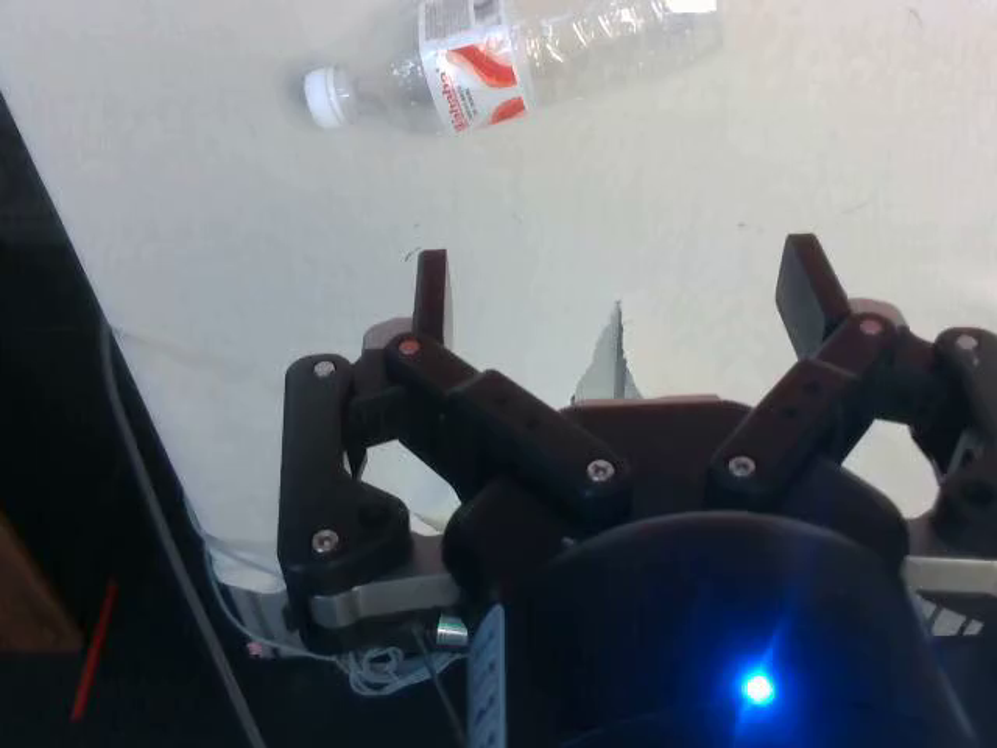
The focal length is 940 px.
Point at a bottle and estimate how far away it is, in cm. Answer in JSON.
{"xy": [455, 66], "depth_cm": 49.5}
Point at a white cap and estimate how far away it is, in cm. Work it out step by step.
Position in the image: (320, 81)
Edges: (317, 69), (329, 128)
Size in the image = √((329 - 317)² + (128 - 69)²) = 60 px
Real size ≈ 3.2 cm
Depth = focal length × real size / size in the image = 940 × 3.2 / 60 = 50.1 cm
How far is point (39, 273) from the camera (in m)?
0.865
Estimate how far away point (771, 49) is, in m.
0.556
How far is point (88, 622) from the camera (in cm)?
111.6
